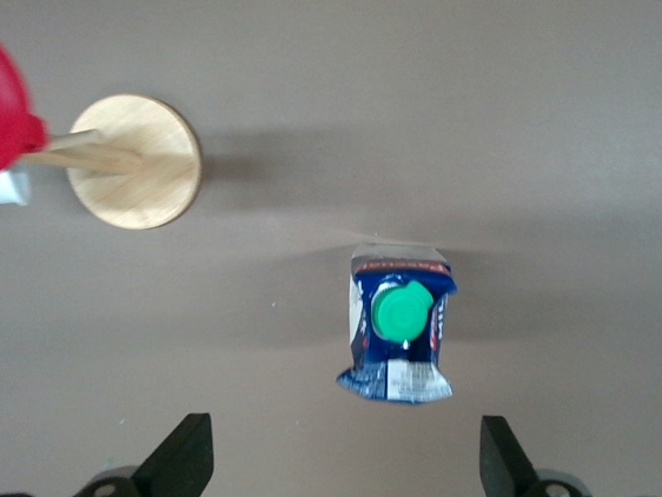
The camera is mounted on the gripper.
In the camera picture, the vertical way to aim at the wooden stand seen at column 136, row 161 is up.
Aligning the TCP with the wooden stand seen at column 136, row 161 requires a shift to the left.
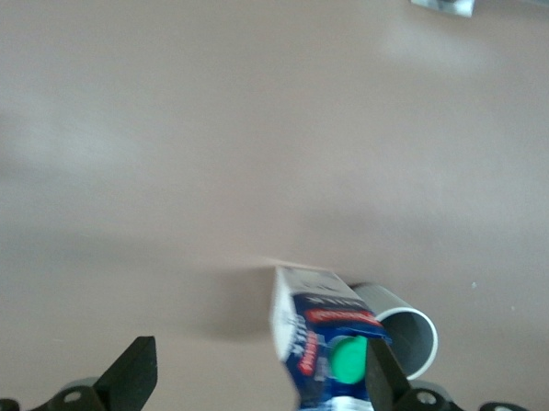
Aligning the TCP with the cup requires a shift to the right.
